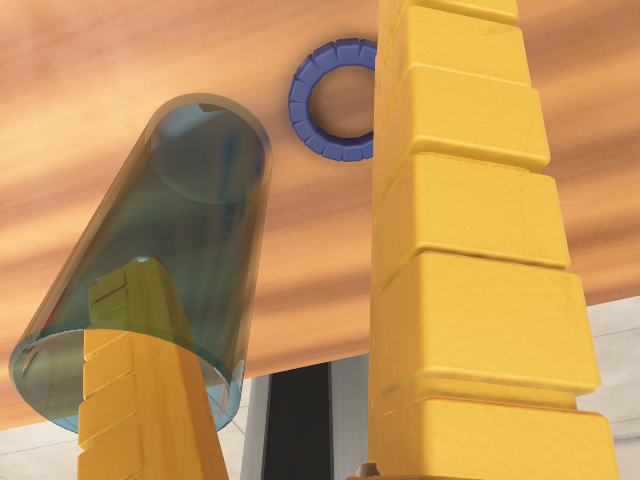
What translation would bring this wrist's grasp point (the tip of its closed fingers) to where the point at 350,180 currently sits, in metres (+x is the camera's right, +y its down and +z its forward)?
(0.006, -0.018, 0.072)

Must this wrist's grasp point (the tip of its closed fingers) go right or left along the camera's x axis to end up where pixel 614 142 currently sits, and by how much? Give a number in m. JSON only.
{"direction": "right", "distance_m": 0.117}

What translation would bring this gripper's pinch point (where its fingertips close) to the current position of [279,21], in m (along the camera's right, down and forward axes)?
(-0.022, -0.070, 0.028)

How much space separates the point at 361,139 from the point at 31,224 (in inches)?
6.39

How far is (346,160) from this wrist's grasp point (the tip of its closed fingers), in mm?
61

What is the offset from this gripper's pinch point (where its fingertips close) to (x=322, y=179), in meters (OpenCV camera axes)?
(-0.006, -0.019, 0.071)

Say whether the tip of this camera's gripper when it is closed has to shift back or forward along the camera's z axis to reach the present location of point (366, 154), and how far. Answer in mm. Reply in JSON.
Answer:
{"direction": "forward", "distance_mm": 54}

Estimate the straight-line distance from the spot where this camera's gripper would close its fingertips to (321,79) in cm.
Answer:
6.8

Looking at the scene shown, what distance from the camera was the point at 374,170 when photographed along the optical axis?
0.255 feet

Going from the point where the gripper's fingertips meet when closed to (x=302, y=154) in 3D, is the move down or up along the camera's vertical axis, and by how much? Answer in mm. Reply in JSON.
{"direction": "up", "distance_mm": 28}

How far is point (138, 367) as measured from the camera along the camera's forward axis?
0.11 m

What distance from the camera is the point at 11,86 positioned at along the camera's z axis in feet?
0.60

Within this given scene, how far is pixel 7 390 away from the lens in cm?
31.9

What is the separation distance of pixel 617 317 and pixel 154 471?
66.32 inches

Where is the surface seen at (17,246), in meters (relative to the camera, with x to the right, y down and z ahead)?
(-0.151, 0.003, 0.237)

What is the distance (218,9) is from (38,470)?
100.37 inches

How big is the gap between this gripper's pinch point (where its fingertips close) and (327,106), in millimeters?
67

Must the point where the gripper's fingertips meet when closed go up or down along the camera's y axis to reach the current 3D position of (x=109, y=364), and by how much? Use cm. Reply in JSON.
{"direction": "down", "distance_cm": 3.8}

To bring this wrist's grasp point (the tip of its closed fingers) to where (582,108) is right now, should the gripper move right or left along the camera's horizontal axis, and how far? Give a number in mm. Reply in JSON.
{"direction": "right", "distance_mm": 98}

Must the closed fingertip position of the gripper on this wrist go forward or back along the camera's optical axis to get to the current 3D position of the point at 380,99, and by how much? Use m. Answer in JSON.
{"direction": "back", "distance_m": 0.065}
